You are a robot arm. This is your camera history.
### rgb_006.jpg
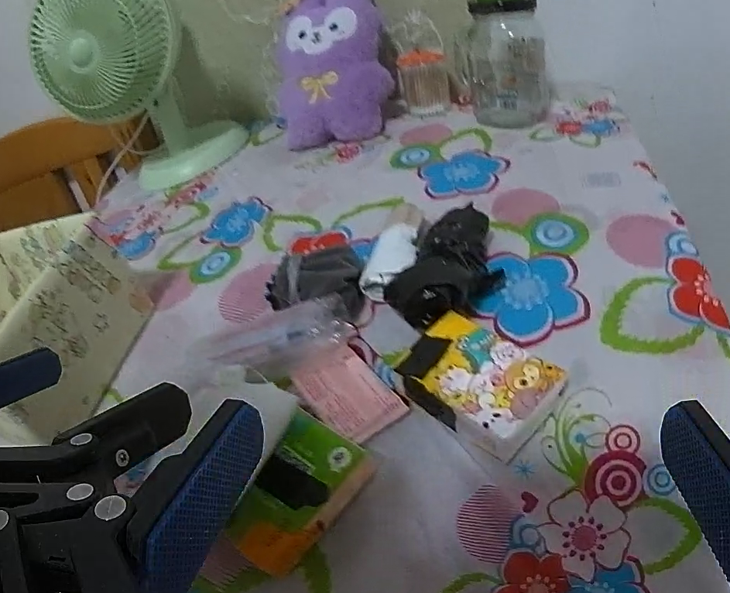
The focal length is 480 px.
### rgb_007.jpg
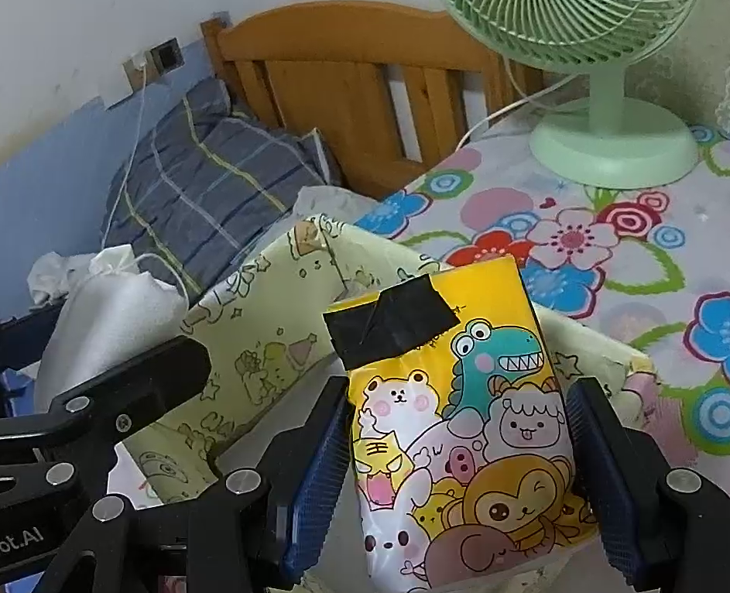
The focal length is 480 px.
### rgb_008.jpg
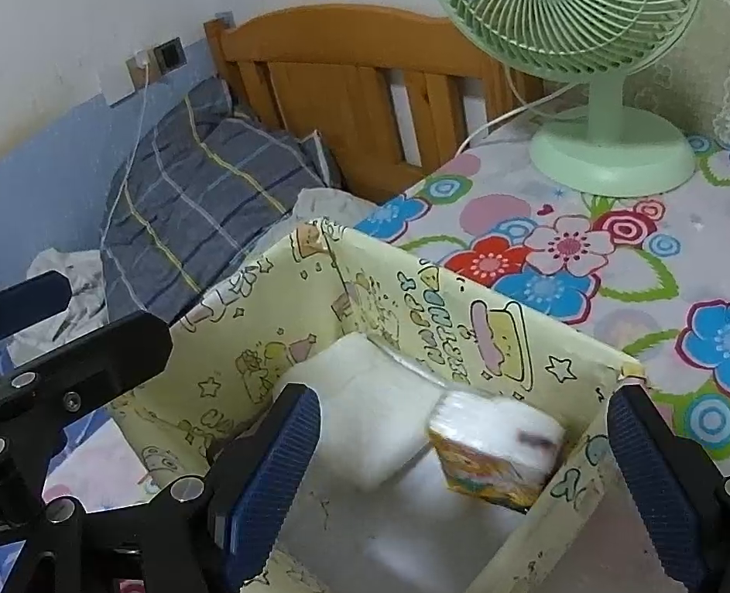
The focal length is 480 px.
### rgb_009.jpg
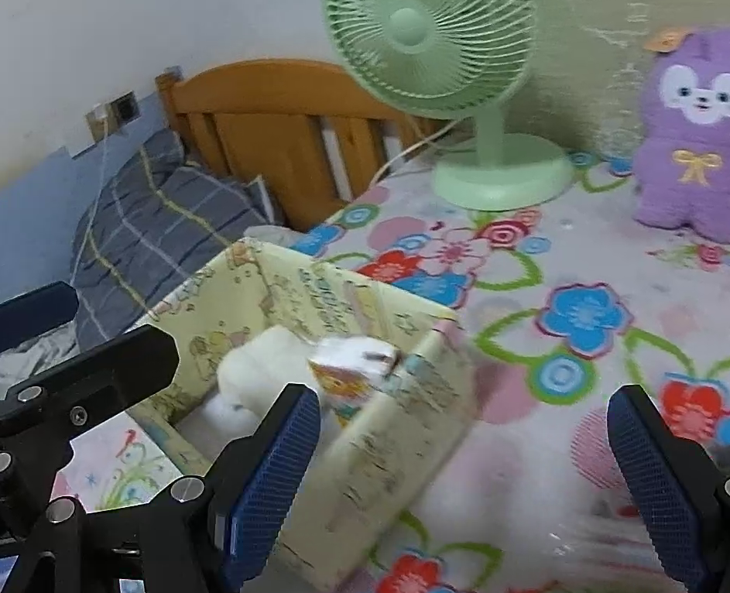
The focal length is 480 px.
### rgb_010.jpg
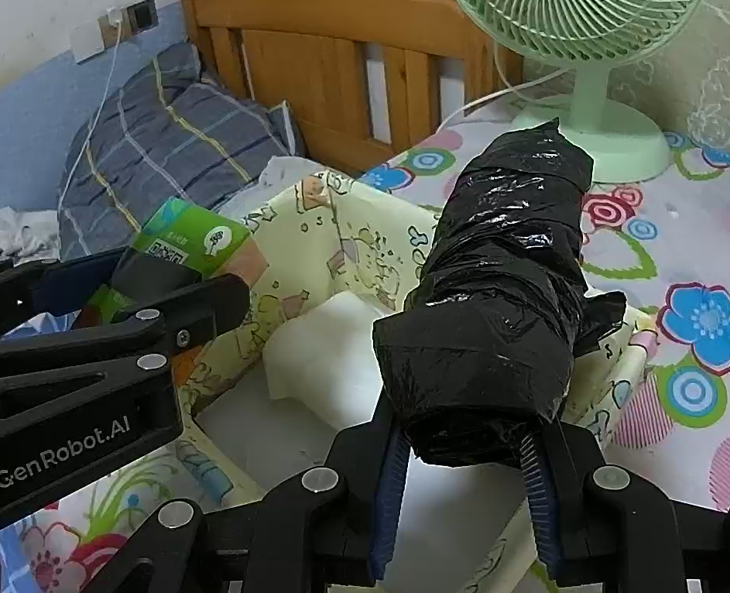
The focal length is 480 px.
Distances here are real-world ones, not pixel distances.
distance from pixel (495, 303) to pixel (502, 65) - 543 millimetres
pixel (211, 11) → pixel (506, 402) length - 1205 millimetres
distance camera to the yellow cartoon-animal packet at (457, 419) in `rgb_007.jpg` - 100 millimetres
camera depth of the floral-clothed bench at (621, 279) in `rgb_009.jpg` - 360 millimetres
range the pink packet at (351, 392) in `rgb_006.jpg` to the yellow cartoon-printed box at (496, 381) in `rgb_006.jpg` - 79 millimetres
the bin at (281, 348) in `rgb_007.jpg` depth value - 274 millimetres
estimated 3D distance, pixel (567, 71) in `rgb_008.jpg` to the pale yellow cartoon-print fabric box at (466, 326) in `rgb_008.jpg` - 236 millimetres
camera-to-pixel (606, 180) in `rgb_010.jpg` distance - 385 millimetres
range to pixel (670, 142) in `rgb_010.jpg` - 426 millimetres
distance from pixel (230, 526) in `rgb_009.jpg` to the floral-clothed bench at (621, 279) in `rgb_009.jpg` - 377 millimetres
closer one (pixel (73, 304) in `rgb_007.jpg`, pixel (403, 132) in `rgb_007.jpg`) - Pixel (73, 304) in `rgb_007.jpg`
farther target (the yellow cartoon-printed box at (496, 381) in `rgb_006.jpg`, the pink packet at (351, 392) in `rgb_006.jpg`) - The pink packet
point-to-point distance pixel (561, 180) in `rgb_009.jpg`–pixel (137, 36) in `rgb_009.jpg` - 1271 millimetres
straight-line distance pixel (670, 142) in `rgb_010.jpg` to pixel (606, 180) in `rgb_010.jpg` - 136 millimetres
